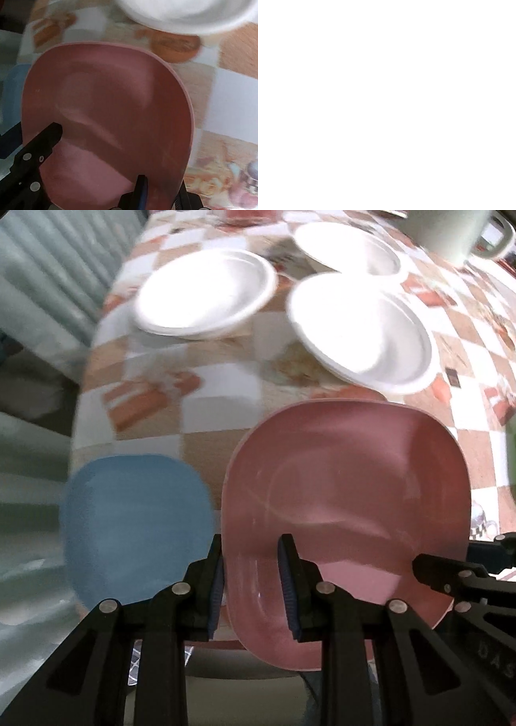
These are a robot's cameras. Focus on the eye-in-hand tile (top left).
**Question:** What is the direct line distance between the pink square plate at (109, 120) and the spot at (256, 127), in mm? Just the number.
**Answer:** 176

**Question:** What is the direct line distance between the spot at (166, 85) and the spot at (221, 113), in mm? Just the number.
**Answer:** 107

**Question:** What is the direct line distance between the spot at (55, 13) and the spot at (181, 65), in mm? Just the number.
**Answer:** 269

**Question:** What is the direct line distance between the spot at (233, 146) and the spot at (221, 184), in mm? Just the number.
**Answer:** 56

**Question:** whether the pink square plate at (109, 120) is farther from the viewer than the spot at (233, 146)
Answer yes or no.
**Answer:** no

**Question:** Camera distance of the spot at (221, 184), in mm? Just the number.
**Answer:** 176

